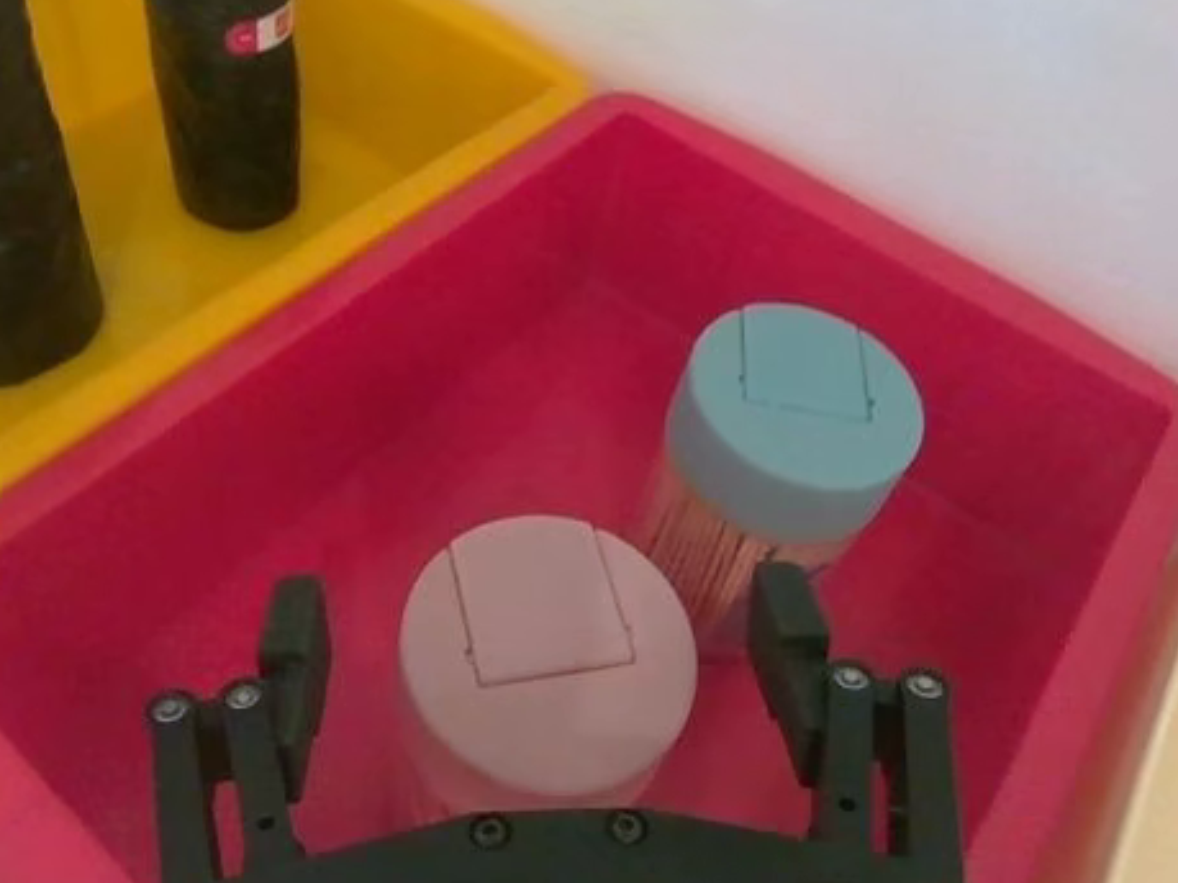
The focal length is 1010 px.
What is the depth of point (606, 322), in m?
0.316
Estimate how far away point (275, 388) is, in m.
0.222
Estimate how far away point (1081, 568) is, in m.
0.223
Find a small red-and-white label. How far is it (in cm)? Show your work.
Location: (270, 32)
Edge pixels: (226, 48), (292, 20)
Size in the image = sqrt((292 - 226)**2 + (48 - 20)**2) = 72 px
Actual size ~ 2.1 cm
Depth = focal length * actual size / size in the image = 1010 * 2.1 / 72 = 29.5 cm
